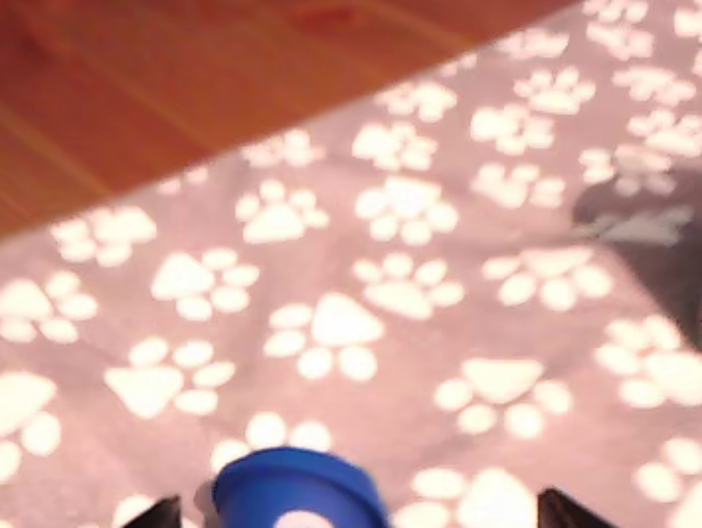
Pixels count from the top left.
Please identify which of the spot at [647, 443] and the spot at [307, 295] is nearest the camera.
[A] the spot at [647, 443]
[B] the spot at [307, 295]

A

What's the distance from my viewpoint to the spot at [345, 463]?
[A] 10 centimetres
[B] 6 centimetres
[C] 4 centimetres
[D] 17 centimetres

D

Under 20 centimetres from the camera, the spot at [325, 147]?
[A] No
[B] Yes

A

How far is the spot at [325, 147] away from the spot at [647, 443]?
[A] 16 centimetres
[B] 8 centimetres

A

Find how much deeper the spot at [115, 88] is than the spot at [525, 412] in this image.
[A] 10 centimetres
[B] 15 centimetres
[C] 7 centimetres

B

